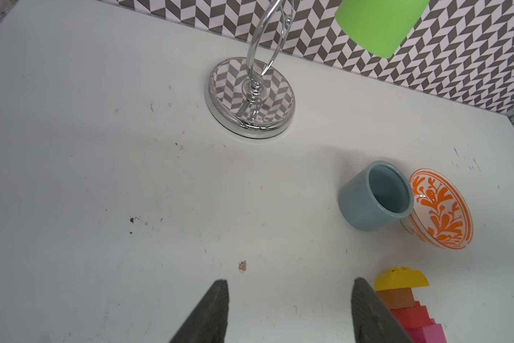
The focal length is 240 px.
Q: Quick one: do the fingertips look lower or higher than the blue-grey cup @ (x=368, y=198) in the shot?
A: Lower
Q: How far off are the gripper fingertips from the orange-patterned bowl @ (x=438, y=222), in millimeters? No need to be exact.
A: 399 millimeters
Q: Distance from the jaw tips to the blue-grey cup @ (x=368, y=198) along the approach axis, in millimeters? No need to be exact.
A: 184 millimeters
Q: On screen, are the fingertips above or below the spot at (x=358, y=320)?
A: Above
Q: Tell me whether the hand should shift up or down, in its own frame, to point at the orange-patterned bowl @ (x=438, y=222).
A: Down
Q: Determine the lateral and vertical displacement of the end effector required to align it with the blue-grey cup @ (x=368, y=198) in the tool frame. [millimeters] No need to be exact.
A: Right by 113 millimeters; down by 103 millimeters
